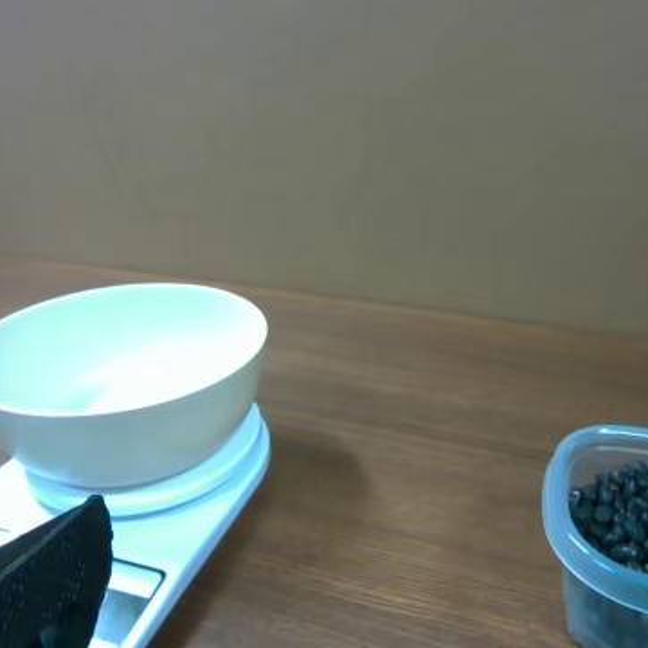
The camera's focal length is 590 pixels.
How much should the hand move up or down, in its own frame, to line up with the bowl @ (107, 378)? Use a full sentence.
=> In gripper coordinates, the vertical correction needed to align with the bowl @ (107, 378) is 13.2 centimetres down.
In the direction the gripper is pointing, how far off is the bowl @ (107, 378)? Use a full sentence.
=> The remaining forward travel before the fingers are even with the bowl @ (107, 378) is 27.8 centimetres.
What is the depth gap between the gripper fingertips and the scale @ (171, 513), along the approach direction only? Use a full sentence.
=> Along the tool axis, the scale @ (171, 513) sits beyond the tool tip by 17.7 centimetres.
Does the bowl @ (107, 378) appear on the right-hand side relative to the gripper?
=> No
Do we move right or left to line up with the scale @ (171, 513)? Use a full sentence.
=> Relative to the gripper, the scale @ (171, 513) is on the left.
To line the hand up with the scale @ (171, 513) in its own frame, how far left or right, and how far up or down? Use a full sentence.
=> The in-plane displacement from the gripper axis to the scale @ (171, 513) amounts to 12.5 centimetres left and 15.9 centimetres down.
